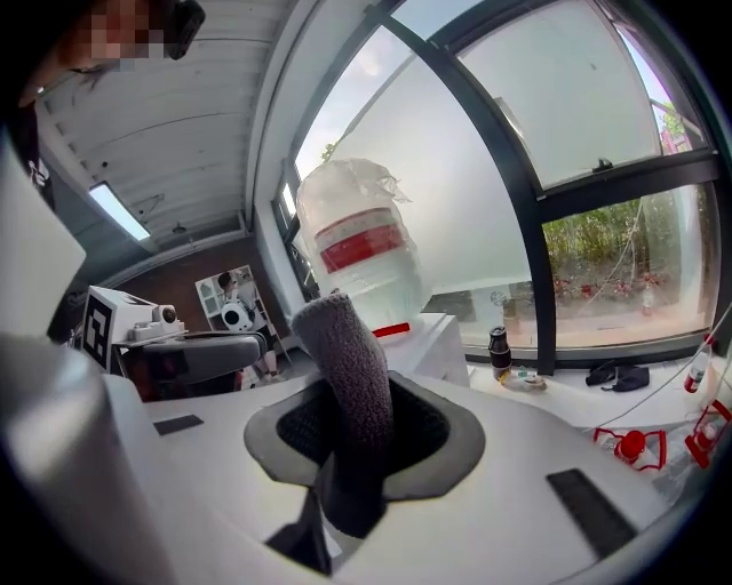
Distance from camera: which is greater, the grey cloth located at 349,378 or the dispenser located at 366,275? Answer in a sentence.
I think the dispenser.

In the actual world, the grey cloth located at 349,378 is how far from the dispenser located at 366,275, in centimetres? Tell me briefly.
Around 30.1 centimetres, point to point.

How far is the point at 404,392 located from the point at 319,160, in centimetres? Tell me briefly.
180.1 centimetres

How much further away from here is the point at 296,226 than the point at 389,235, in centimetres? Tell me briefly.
About 175.5 centimetres further away.

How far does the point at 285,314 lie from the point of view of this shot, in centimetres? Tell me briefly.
Around 300.3 centimetres.

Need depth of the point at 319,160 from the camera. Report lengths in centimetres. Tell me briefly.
133.1 centimetres, roughly.

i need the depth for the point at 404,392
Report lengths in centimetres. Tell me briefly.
7.7 centimetres or so.

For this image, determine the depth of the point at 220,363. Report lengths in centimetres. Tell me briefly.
10.1 centimetres.

